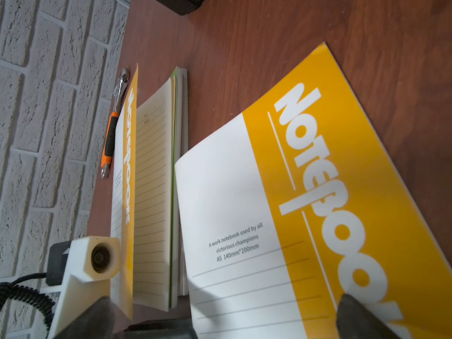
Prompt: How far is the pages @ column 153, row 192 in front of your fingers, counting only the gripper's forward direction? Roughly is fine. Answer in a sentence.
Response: Ignoring sideways offset, the pages @ column 153, row 192 is ahead of the fingertips along the gripper's axis by 13 cm.

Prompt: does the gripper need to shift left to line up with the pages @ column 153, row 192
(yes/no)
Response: Yes

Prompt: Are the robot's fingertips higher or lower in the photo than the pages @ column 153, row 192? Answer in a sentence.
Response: In the photo, the robot's fingertips appear lower than the pages @ column 153, row 192.

